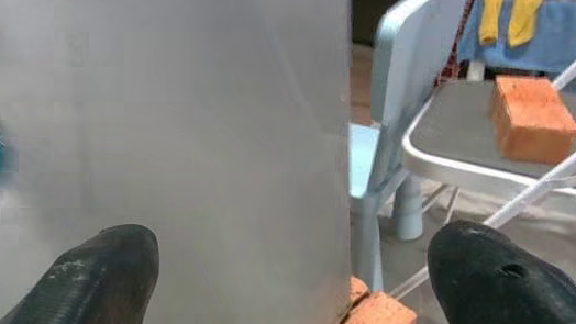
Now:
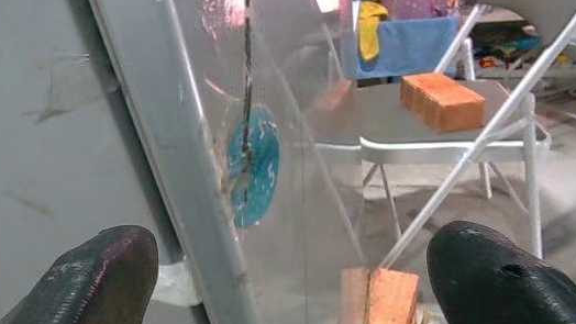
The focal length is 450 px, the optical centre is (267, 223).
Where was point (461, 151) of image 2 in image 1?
[519, 187]
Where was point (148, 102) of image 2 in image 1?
out of view
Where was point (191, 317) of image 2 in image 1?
out of view
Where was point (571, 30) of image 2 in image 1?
out of view
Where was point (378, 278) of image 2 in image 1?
[372, 301]
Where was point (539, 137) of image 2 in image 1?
out of view
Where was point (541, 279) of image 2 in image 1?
on the gripper
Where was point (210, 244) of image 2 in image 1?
out of view
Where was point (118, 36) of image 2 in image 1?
out of view
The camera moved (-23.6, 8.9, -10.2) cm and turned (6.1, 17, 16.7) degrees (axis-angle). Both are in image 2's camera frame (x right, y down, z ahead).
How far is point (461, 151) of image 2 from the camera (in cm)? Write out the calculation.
In image 1: (519, 187)
Lens distortion: small
Without the rotation = (519, 187) rotated by (-6.1, -17, -16.7) degrees = (353, 191)
Disparity in x = 353 - 461 = -108 px
Pixels from centre = 353 - 267 = 86 px
Depth = (focal length × move right - pixels from centre × move ahead) / disparity = (450 × (-23.6) - 86 × (-10.2)) / (-108) = (-10620 - (-877.2)) / (-108) = -9742.8 / (-108) = 90.2 cm
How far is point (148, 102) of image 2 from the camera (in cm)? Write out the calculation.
In image 1: out of view, so can't triangulate
Depth ≈ 20.9 cm
